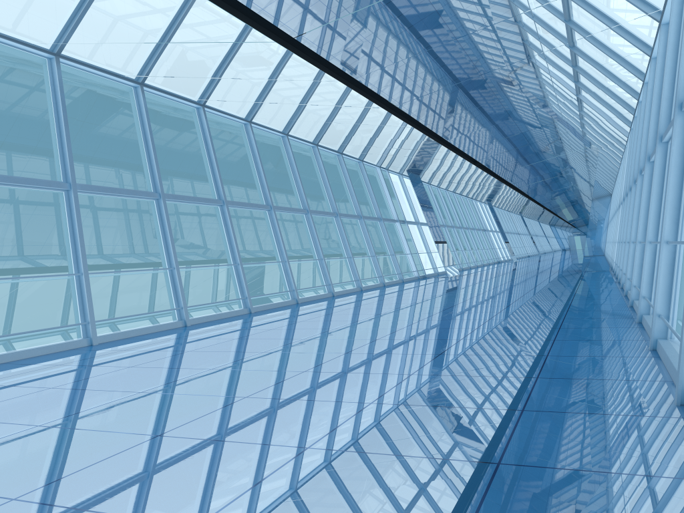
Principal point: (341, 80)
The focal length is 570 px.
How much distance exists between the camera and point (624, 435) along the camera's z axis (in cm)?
297

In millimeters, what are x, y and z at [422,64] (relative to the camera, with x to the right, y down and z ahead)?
(1250, -246, 8783)

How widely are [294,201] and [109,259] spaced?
18.3 metres

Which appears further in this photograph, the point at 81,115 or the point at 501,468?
the point at 81,115

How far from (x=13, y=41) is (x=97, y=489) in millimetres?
7775

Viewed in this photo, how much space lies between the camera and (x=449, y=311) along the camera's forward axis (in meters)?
9.47

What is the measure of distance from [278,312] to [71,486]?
8.65 m

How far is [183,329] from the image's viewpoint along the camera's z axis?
29.5 ft

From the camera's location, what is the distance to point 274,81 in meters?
9.40

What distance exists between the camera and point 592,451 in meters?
2.76

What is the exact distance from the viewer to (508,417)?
11.1ft

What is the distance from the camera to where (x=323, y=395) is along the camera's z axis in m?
4.18

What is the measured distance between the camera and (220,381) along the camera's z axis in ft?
16.0

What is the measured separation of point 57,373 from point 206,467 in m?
3.75

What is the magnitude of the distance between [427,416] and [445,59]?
19.4 ft

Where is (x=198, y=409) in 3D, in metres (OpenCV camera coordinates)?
(-1.01, 2.32, 3.99)

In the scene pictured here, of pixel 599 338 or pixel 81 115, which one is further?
pixel 81 115

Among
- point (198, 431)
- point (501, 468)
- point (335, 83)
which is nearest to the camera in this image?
point (501, 468)

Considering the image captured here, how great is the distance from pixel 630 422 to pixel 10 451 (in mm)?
3549

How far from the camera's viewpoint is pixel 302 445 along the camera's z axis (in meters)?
3.09

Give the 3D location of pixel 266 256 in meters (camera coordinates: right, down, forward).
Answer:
(-5.00, 11.70, 37.63)

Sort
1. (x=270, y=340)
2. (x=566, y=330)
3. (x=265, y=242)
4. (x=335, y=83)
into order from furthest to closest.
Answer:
(x=265, y=242) → (x=335, y=83) → (x=270, y=340) → (x=566, y=330)

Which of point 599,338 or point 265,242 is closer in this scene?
point 599,338
